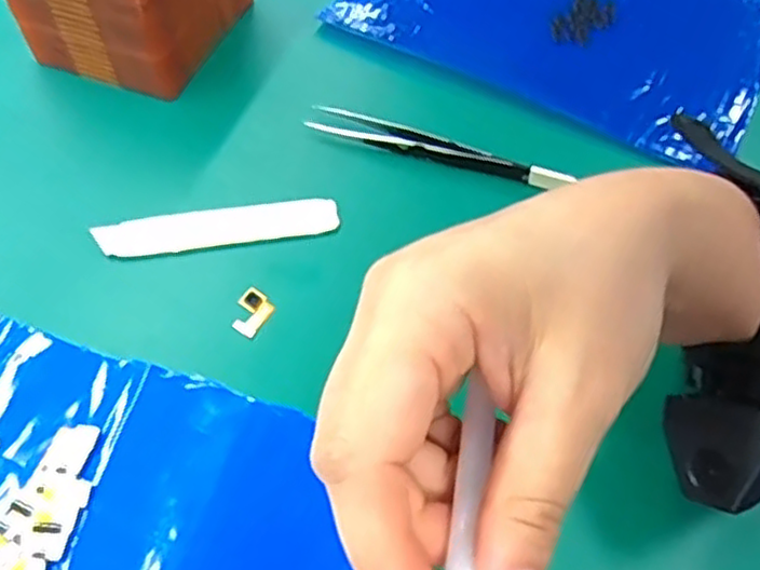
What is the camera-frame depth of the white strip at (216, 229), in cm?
32.4
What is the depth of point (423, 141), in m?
0.341
